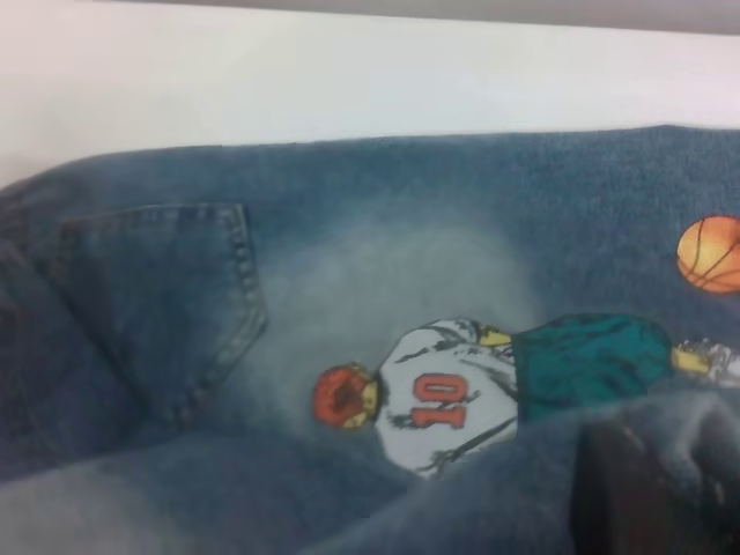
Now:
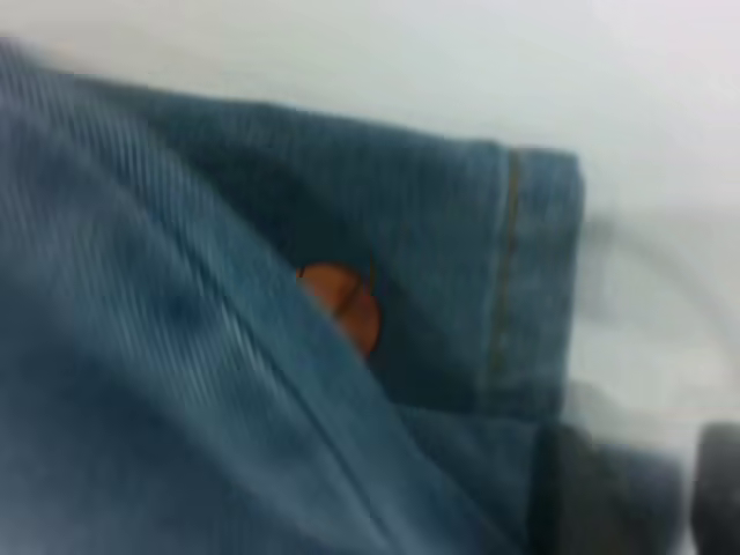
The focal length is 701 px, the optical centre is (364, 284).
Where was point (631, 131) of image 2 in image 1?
out of view
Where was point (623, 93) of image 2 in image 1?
out of view
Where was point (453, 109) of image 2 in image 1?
out of view
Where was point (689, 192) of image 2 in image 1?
out of view
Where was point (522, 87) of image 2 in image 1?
out of view
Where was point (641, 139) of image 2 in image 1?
out of view
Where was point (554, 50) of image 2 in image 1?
out of view
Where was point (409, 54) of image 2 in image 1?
out of view
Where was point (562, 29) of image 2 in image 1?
out of view
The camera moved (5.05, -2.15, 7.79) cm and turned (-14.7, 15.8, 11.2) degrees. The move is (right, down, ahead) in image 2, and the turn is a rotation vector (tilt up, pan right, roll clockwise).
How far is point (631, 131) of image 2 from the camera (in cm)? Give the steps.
In image 1: out of view, so can't triangulate
Depth ~ 18.0 cm
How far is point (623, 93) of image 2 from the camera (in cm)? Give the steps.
In image 1: out of view, so can't triangulate
Depth ~ 18.1 cm
